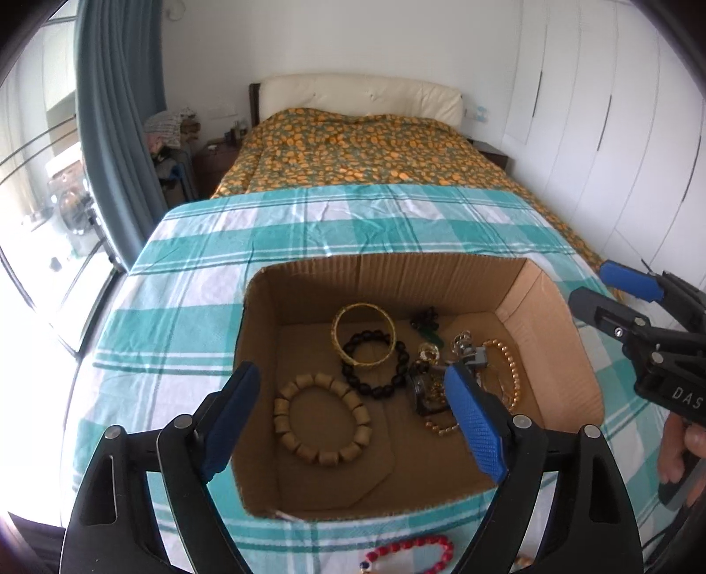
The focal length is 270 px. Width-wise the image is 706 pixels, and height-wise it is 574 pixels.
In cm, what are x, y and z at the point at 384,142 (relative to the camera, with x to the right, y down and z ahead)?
(22.5, -101.8, 164.0)

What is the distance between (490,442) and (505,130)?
3.049 meters

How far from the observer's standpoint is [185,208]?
50.0 centimetres

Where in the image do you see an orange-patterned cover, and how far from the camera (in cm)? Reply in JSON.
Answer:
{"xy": [362, 150], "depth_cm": 155.8}

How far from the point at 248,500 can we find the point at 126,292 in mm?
377

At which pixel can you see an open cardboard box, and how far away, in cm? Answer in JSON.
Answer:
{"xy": [388, 269], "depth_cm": 24.8}

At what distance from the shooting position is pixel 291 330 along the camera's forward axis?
286 millimetres

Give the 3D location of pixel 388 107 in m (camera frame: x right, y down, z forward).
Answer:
(0.287, -1.434, 1.743)

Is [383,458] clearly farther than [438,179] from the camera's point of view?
No

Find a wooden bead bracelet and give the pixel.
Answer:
[282, 411]

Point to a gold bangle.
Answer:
(364, 306)

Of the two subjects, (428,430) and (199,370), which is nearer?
(428,430)

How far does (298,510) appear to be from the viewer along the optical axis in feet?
0.538

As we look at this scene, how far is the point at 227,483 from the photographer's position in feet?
0.580

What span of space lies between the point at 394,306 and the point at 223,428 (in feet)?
0.770

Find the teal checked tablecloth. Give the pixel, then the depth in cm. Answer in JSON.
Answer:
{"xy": [309, 229], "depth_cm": 43.0}

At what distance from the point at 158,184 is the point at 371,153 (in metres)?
1.401

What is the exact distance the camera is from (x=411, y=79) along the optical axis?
1674 mm

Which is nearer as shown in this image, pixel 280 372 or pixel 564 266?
pixel 280 372

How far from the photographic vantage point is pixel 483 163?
62.06 inches

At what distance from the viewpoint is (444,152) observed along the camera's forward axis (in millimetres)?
1657

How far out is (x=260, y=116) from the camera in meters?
1.713

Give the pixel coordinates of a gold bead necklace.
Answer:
[515, 375]
